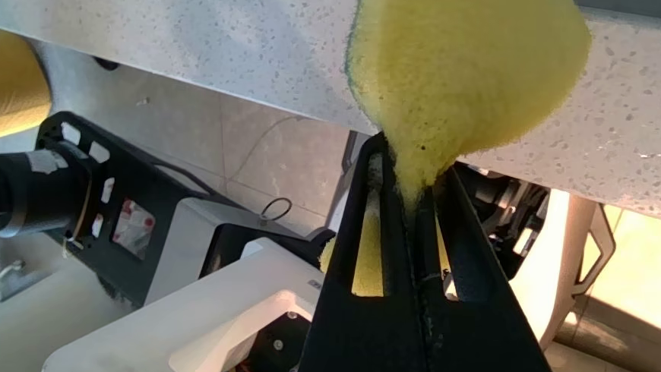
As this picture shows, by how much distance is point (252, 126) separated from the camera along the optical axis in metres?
1.553

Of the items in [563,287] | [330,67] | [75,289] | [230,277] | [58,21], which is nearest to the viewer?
[330,67]

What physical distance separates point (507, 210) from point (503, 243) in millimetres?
95

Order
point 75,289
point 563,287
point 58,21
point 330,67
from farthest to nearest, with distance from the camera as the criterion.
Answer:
point 75,289 → point 563,287 → point 58,21 → point 330,67

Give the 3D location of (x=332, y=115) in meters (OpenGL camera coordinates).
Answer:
(0.001, 0.050, -0.343)

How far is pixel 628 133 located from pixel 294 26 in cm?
21.6

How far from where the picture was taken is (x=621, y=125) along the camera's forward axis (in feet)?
0.817

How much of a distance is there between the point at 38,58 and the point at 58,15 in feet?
6.078

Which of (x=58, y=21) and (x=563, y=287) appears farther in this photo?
(x=563, y=287)

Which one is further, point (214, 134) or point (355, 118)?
point (214, 134)

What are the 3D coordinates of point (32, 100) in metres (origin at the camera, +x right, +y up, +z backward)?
(-1.186, 0.341, -1.986)

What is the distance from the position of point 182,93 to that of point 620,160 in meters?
1.590

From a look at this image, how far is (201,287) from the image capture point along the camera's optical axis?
14.61 inches

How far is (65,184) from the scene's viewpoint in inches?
20.46

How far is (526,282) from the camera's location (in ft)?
3.284

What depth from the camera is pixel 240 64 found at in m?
0.371

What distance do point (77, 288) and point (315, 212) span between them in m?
0.992

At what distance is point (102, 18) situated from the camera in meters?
0.435

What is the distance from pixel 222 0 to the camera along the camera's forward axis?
0.357 m

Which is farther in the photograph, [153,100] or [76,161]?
[153,100]

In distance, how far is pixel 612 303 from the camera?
3.844ft

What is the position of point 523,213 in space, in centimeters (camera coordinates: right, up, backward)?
(42.4, -6.1, -105.5)

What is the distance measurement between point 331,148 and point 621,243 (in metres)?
0.778
